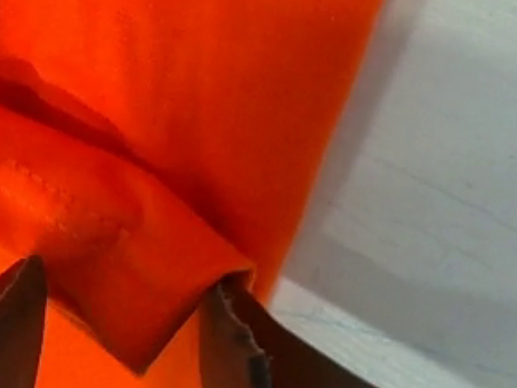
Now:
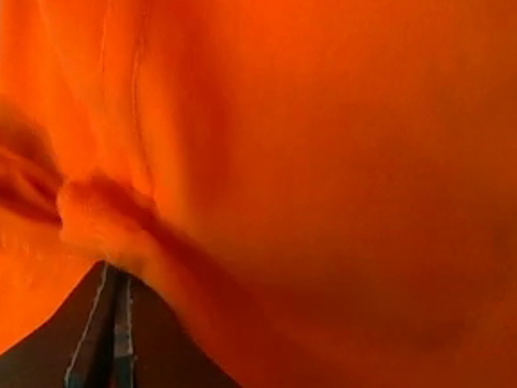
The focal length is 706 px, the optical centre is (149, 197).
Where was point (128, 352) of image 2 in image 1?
on the gripper
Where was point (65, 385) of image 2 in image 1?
on the gripper
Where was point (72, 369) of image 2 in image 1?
on the gripper
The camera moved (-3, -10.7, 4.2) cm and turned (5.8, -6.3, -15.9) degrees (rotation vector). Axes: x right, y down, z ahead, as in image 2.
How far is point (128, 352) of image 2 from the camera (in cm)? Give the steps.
Same point in image 1: it moves with the camera, so can't triangulate
Depth ≈ 9.4 cm
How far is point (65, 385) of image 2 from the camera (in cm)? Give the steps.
Same point in image 1: it moves with the camera, so can't triangulate
Depth ≈ 8.1 cm
